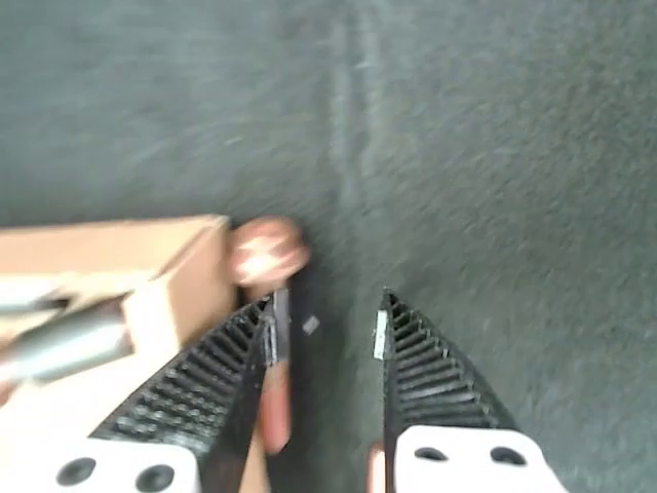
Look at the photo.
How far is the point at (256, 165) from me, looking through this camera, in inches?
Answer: 5.2
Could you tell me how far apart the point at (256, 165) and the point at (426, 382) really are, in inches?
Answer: 2.9
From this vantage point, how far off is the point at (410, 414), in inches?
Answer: 3.3
